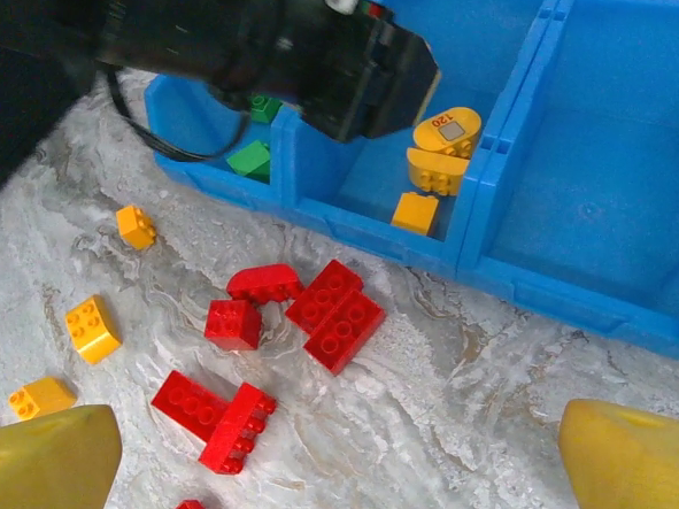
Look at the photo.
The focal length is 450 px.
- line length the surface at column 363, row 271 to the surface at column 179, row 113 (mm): 234
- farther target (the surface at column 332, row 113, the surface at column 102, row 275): surface at column 102, row 275
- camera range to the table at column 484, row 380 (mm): 337
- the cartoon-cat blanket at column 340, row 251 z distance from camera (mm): Not in view
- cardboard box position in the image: Not in the image
